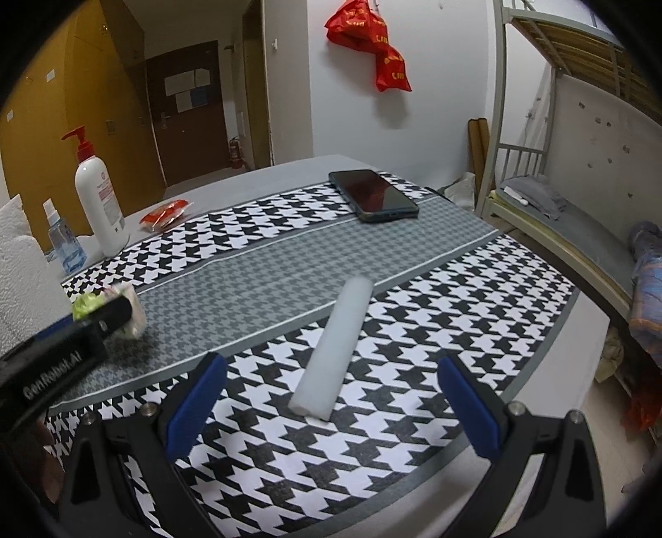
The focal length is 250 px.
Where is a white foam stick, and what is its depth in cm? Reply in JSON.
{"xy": [318, 389], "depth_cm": 12.8}
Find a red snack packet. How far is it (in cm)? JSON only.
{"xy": [166, 213], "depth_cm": 29.3}
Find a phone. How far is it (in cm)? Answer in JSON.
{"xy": [373, 198], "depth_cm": 30.4}
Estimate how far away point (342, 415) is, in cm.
12.6
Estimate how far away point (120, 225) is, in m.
0.269
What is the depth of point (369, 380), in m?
0.142
